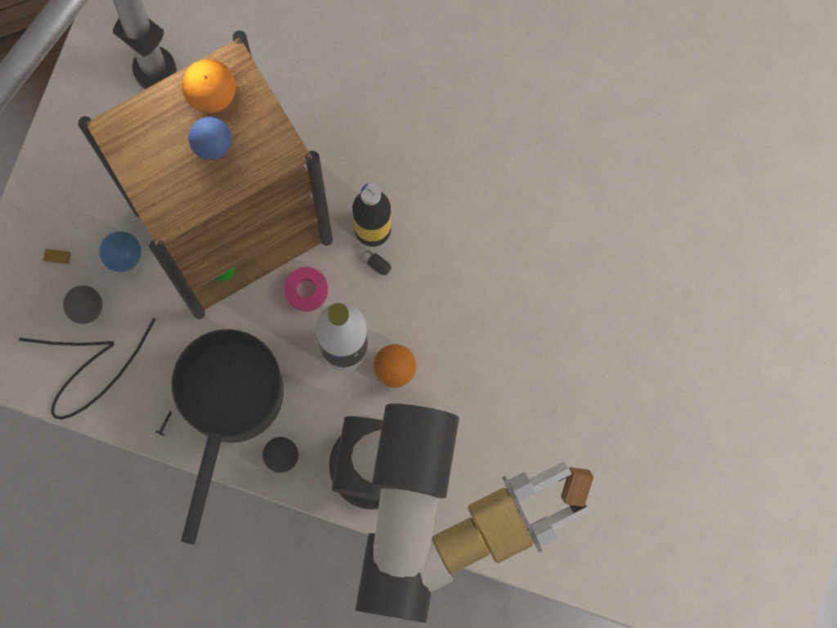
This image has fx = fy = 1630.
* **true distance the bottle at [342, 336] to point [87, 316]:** 45 cm
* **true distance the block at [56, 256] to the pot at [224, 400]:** 36 cm
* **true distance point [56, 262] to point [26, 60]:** 49 cm
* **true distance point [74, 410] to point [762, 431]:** 110 cm
